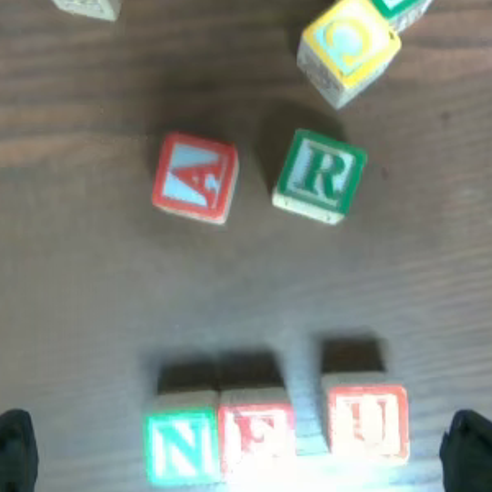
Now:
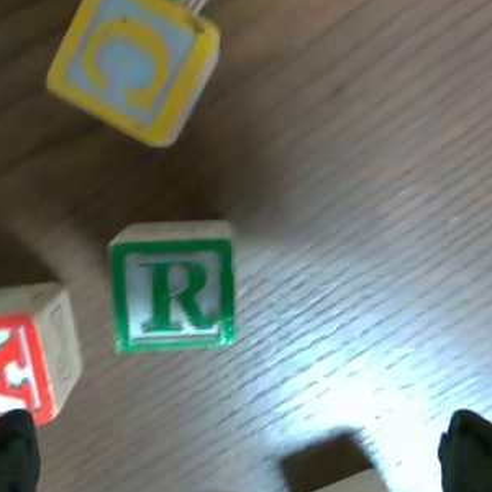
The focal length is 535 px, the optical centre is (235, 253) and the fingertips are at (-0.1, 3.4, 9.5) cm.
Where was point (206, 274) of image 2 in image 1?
[344, 167]
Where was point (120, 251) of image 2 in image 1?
[300, 136]
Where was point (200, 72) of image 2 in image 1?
[382, 61]
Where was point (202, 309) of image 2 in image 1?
[334, 186]
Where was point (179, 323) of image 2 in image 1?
[317, 190]
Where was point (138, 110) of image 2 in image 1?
[344, 65]
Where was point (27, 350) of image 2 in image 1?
[223, 171]
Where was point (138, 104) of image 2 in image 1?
[345, 62]
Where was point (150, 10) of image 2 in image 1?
[370, 19]
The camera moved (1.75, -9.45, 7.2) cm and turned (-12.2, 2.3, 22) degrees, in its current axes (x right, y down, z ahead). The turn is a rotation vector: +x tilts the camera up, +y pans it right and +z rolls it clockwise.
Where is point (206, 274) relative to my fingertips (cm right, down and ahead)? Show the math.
In image 1: (344, 167)
Lens distortion: small
Without the rotation = (344, 167) rotated by (12.2, -2.3, -22) degrees = (264, 14)
Disparity in y = 14 - 274 = -260 px
Pixels from centre = 14 - 253 = -239 px
Depth = (focal length * move down - pixels from centre * move ahead) / disparity = (535 * (-9.45) - (-239) * 7.2) / (-260) = (-5055.75 - (-1720.8)) / (-260) = -3334.95 / (-260) = 12.8 cm
Right of the camera = (x - centre x) * depth / focal length = (206 - 235) * 12.8 / 535 = -0.7 cm
Down from the camera = (y - centre y) * depth / focal length = (274 - 253) * 12.8 / 535 = 0.5 cm
From the fingertips = (right, down, depth) - fingertips = (-0.7, 0.5, 12.8) - (-0.1, 3.4, 9.5) = (-0.6, -2.9, 3.3) cm
If I closed now, would that point be between the fingertips? no
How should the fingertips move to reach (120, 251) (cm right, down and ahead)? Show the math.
In image 1: (300, 136)
Lens distortion: small
Without the rotation = (300, 136) rotated by (12.2, -2.3, -22) degrees = (208, -1)
Disparity in y = -1 - 251 = -252 px
Pixels from centre = -1 - 253 = -254 px
Depth = (focal length * move down - pixels from centre * move ahead) / disparity = (535 * (-9.45) - (-254) * 7.2) / (-252) = (-5055.75 - (-1828.8)) / (-252) = -3226.95 / (-252) = 12.8 cm
Right of the camera = (x - centre x) * depth / focal length = (120 - 235) * 12.8 / 535 = -2.8 cm
Down from the camera = (y - centre y) * depth / focal length = (251 - 253) * 12.8 / 535 = 0.0 cm
From the fingertips = (right, down, depth) - fingertips = (-2.8, 0.0, 12.8) - (-0.1, 3.4, 9.5) = (-2.7, -3.4, 3.3) cm
If I closed now, would that point be between the fingertips? no
